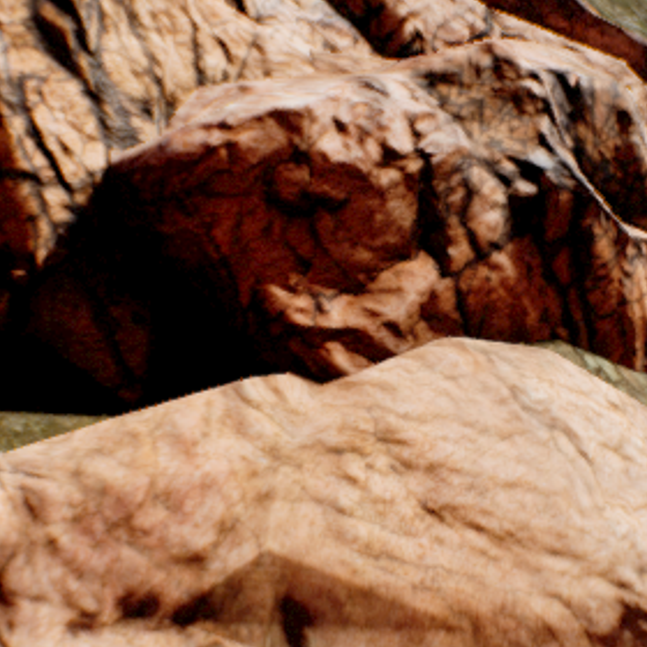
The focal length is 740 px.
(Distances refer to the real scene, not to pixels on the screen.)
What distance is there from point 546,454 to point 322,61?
47.7ft

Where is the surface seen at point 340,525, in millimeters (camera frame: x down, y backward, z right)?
(3109, -11650, 365)

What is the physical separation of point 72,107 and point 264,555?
33.5 feet

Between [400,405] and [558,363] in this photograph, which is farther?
[558,363]

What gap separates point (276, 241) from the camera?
15.2m

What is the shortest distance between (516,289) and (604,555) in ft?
21.8

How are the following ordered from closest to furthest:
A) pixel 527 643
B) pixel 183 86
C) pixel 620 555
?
1. pixel 527 643
2. pixel 620 555
3. pixel 183 86

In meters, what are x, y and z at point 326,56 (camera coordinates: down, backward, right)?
(-8.15, -22.84, 0.28)

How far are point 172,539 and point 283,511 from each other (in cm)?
161

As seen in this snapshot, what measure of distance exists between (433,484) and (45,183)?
9097mm

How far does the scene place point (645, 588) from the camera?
1144 centimetres

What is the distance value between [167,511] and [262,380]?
317 centimetres

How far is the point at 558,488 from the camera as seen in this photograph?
12.7 meters

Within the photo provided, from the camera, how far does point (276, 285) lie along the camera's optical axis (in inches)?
591

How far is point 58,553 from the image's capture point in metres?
11.6

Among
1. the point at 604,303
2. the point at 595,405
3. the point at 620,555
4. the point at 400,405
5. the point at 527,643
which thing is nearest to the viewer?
the point at 527,643

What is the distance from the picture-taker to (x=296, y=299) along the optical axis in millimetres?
15021

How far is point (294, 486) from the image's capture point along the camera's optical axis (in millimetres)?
12008

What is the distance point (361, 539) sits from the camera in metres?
11.5

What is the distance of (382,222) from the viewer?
620 inches

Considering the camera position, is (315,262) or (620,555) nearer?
(620,555)

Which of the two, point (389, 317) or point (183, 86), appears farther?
point (183, 86)

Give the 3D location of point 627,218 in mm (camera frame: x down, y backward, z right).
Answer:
(-3003, -19654, 8643)
